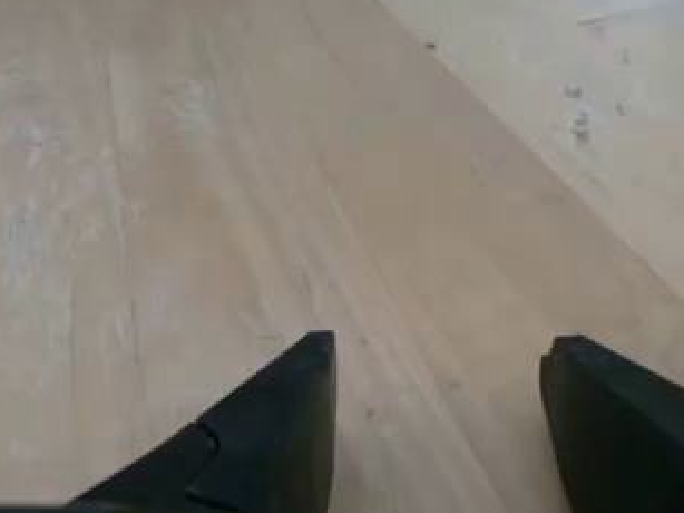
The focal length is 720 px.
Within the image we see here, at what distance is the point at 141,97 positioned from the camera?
0.208 m

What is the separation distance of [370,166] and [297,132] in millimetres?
26

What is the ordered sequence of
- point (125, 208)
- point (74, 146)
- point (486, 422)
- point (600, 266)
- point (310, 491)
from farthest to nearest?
point (74, 146), point (125, 208), point (600, 266), point (486, 422), point (310, 491)

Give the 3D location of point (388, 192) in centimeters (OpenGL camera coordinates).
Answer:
(1.0, 1.4, -15.9)

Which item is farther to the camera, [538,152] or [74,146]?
[74,146]

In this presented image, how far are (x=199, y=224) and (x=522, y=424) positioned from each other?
8.2cm

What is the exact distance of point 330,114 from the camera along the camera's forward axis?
0.618 ft

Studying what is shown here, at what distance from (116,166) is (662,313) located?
0.129 meters

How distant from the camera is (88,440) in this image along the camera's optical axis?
11.6cm

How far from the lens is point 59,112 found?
0.205 m

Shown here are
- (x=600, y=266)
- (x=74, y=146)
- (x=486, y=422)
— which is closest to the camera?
(x=486, y=422)

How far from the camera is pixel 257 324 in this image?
5.18 inches

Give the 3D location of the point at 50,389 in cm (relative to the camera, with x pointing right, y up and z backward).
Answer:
(-5.0, -2.2, -12.5)

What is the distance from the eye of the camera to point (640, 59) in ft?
0.641

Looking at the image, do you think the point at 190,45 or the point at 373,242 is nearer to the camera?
the point at 373,242

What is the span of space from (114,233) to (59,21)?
0.464ft

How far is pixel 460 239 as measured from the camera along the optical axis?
0.144 metres

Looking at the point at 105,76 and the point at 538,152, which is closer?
the point at 538,152

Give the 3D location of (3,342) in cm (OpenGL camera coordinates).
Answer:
(-6.2, -1.6, -13.5)

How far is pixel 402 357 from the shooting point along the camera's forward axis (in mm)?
122

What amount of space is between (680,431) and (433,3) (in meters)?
0.199

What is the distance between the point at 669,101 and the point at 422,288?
0.091m

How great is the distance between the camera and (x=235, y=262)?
0.479 feet
